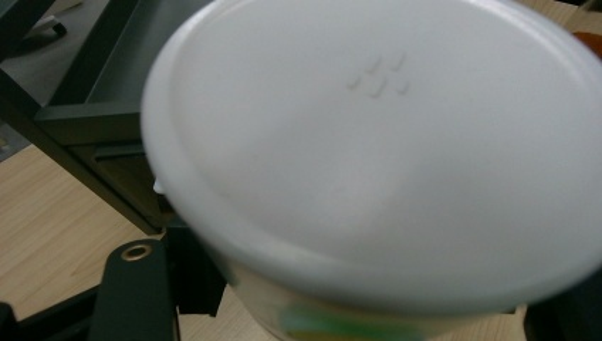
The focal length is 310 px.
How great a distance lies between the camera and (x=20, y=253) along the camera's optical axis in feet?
0.803

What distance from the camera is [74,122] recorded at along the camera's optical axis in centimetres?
14.4

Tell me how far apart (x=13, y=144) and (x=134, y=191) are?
1570 mm

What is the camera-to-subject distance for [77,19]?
5.877 feet

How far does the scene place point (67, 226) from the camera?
0.256 m

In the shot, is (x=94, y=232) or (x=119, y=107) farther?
(x=94, y=232)

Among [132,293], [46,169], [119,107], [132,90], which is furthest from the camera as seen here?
[46,169]

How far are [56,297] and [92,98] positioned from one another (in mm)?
146

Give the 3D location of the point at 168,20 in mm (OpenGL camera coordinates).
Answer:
(-108, 122, -249)

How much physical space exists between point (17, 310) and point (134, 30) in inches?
8.79

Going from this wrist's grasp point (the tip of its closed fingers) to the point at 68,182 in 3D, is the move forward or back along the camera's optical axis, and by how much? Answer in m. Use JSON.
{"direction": "forward", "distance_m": 0.170}

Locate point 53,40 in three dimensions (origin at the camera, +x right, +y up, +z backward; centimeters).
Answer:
(-134.2, 70.6, -165.5)

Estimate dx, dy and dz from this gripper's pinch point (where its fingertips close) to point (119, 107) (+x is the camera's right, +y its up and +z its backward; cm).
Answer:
(-9.1, 3.6, -2.5)

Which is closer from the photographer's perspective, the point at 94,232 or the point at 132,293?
the point at 132,293

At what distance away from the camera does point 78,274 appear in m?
0.231

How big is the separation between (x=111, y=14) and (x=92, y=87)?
0.196 feet

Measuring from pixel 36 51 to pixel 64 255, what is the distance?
6.357 ft

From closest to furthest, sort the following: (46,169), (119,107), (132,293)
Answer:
1. (132,293)
2. (119,107)
3. (46,169)

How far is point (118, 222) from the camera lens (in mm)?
257

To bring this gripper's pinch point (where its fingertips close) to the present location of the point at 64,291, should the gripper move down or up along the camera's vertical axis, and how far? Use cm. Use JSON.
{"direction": "down", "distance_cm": 8.1}

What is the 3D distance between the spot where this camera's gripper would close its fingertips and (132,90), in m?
0.175

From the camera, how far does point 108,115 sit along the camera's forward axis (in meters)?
0.137

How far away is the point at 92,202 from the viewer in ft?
0.883

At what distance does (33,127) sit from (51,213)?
0.158 metres

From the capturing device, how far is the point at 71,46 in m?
1.613

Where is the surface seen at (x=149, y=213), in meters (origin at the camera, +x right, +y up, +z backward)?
(-0.104, -0.029, -0.210)

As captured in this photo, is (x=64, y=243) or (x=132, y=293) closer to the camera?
(x=132, y=293)
